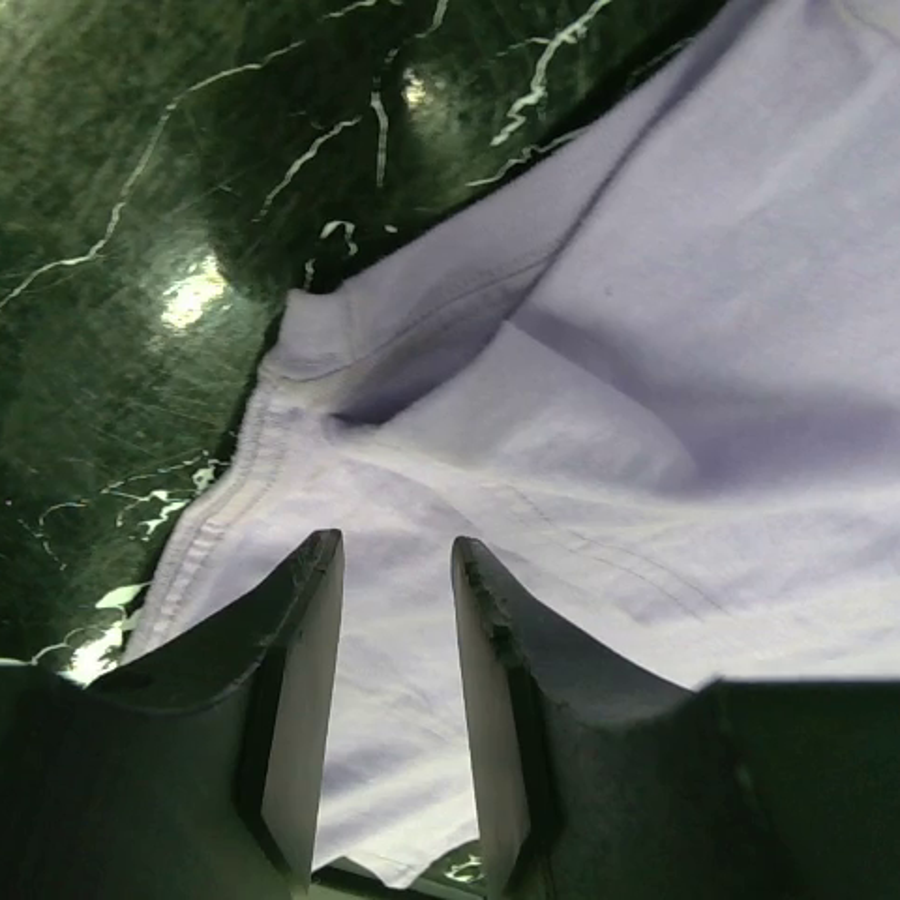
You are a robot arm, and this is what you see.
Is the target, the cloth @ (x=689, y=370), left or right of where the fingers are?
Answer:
Right
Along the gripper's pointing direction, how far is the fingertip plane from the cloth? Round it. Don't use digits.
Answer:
Five centimetres
